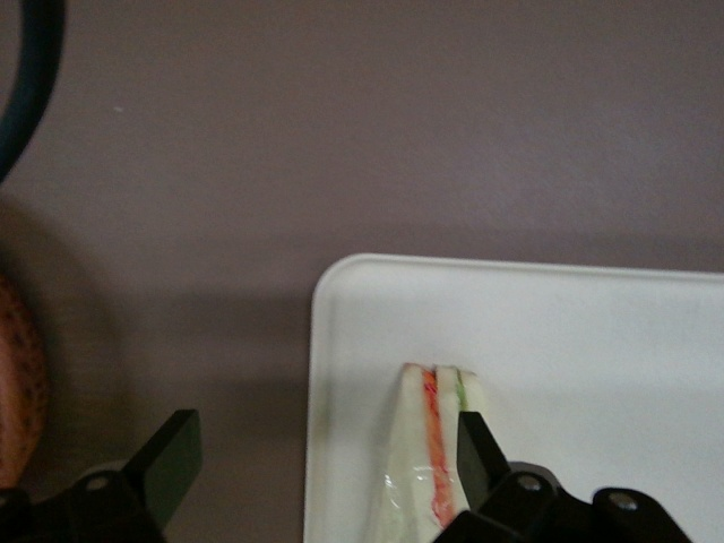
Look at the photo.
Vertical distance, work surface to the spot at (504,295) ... 0.0 cm
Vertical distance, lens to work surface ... 27.8 cm
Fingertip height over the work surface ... 12.1 cm
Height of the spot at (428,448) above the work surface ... 4.5 cm
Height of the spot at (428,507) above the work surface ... 6.9 cm
